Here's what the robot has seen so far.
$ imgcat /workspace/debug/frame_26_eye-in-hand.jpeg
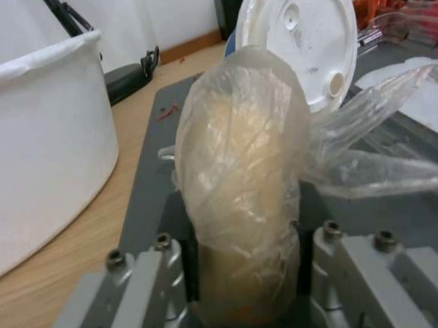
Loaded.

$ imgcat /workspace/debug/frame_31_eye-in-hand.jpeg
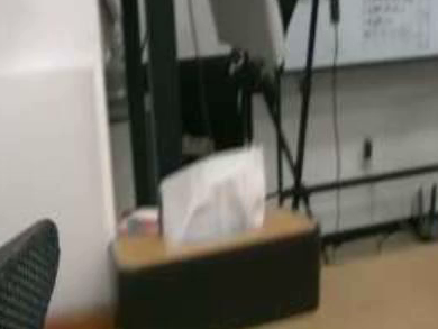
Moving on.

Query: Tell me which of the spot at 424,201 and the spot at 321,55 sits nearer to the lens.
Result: the spot at 321,55
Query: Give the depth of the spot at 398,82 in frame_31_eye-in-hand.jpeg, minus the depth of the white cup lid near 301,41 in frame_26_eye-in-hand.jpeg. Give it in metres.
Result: 2.771 meters
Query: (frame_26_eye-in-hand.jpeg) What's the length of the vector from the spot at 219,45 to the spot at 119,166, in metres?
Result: 0.384 meters
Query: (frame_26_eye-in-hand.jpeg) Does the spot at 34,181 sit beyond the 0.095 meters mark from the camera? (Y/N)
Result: Y
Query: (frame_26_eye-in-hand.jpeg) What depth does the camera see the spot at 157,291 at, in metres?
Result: 0.069 meters
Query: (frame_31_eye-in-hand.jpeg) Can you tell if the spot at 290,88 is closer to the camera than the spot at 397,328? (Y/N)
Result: N
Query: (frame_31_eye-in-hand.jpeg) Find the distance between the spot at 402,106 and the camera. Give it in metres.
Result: 2.959 meters
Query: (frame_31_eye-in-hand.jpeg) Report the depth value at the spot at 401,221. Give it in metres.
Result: 3.060 meters
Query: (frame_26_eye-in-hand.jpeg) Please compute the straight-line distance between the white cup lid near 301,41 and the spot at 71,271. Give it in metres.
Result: 0.184 meters
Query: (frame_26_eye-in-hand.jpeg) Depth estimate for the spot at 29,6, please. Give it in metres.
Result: 0.539 meters
